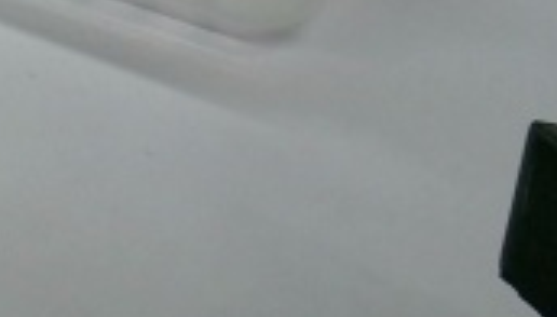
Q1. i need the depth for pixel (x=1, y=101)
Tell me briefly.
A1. It's 0.220 m away.

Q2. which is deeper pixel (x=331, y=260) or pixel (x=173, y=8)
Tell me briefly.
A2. Pixel (x=173, y=8) is further.

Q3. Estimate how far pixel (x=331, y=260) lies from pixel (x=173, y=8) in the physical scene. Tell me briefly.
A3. Estimated: 0.110 m.

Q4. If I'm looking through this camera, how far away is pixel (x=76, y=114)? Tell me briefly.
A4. Roughly 0.220 m from the viewpoint.

